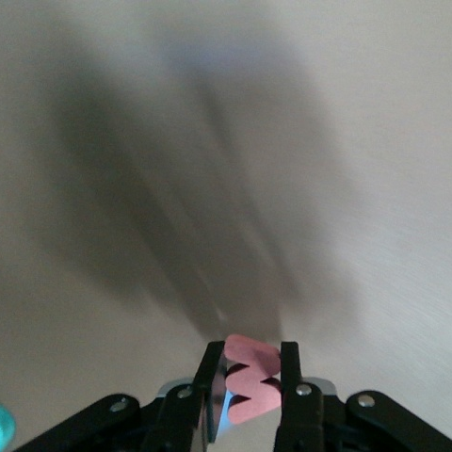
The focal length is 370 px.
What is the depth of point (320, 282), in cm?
17.4
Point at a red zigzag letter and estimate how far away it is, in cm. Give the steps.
Position in the image: (250, 380)
Edges: (251, 339), (255, 416)
Apparent size = √((255 - 251)² + (416 - 339)²) = 77 px
True size ≈ 3.1 cm
Distance = focal length · true size / apparent size = 370 · 3.1 / 77 = 14.9 cm
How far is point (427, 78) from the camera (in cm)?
16.3
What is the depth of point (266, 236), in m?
0.174
